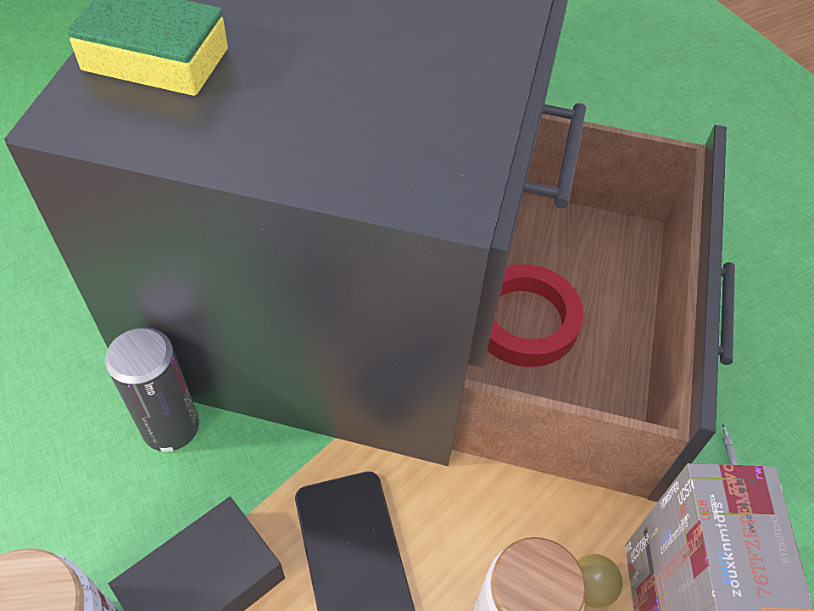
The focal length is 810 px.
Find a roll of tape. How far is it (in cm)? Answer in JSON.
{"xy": [560, 300], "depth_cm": 82.2}
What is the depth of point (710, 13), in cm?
116.7
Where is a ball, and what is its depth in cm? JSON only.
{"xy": [600, 580], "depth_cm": 64.6}
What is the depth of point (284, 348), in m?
0.645
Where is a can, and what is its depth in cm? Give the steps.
Location: (153, 388)
Edge pixels: (124, 404), (182, 375)
Apparent size = √((182 − 124)² + (404 − 375)²) = 65 px
True size ≈ 5.2 cm
Depth = focal length × true size / apparent size = 810 × 5.2 / 65 = 64.8 cm
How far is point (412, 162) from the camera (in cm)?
52.7
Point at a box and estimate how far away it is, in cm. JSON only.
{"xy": [203, 568], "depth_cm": 64.1}
